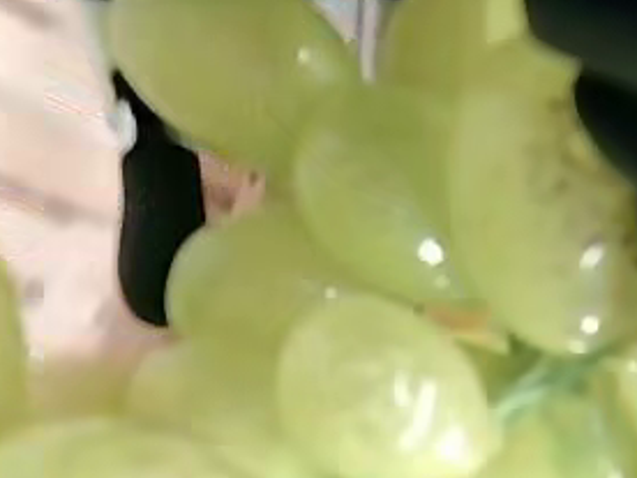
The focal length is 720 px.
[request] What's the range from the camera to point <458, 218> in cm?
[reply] 7.8
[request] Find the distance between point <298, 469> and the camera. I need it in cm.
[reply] 7.6
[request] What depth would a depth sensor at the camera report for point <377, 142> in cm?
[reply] 8.5
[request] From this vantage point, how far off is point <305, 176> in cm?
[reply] 8.7
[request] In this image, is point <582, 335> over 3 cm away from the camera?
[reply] yes
